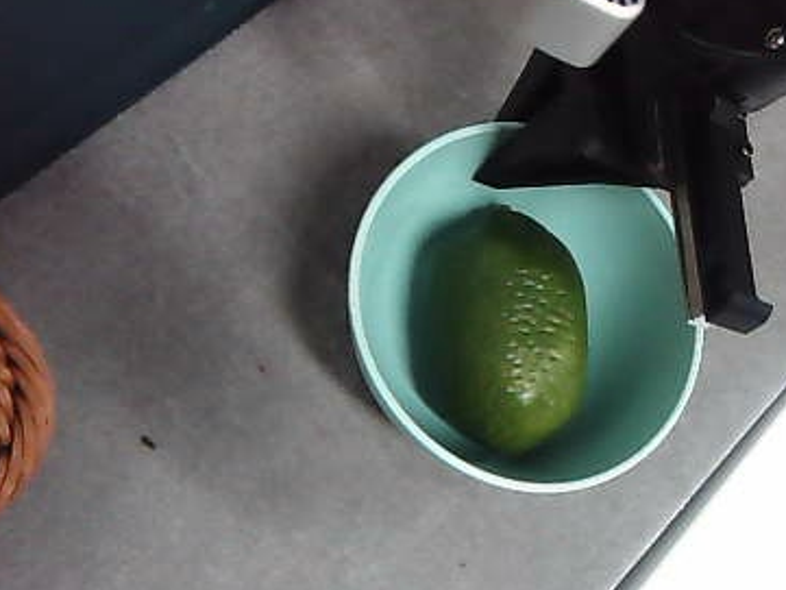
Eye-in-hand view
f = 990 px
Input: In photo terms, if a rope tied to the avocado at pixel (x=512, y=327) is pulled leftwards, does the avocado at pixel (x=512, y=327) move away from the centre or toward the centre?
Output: Toward the centre.
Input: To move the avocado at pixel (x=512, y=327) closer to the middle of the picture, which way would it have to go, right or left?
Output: Left.
